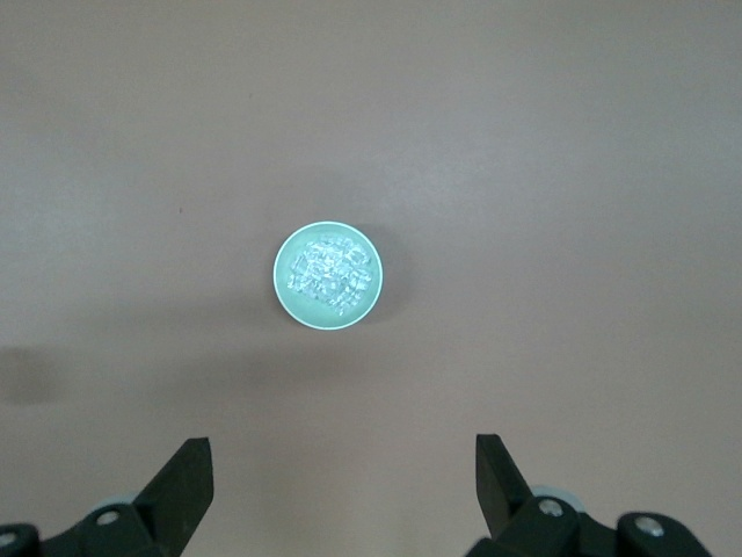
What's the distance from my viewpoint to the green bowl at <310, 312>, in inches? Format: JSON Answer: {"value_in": 22.9}
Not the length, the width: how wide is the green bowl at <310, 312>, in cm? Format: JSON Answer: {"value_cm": 13.5}
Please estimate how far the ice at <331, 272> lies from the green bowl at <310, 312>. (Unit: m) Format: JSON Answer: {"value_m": 0.059}
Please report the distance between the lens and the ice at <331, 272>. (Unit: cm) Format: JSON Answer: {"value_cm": 58.1}
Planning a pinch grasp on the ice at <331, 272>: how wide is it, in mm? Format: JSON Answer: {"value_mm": 98}
